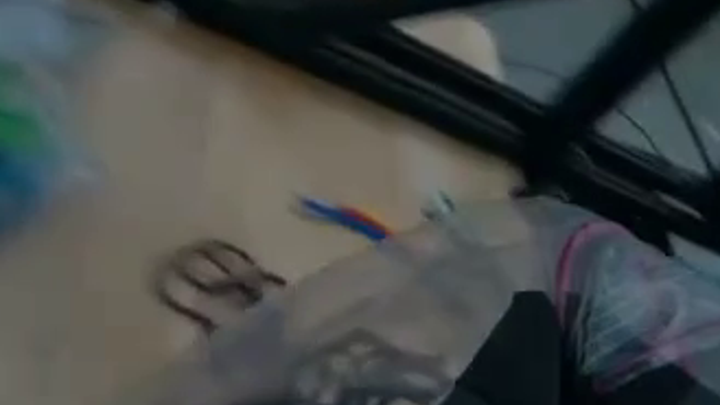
> Quick one: the spot at (x=600, y=3) nearer the lens than the spot at (x=344, y=22)?
No.
> Can you see whether the spot at (x=274, y=152) or the spot at (x=1, y=307) is farther from the camera?
The spot at (x=274, y=152).
> the spot at (x=528, y=397) vs the spot at (x=587, y=114), which is further away
The spot at (x=587, y=114).
> From where this photo was taken, how far away is the spot at (x=195, y=154)?
40.5 cm.
> Distance from the spot at (x=195, y=154) to the spot at (x=344, y=22)?
13.3 cm.
> How far is the spot at (x=600, y=3) away from the spot at (x=274, y=152)?
303.3 cm.
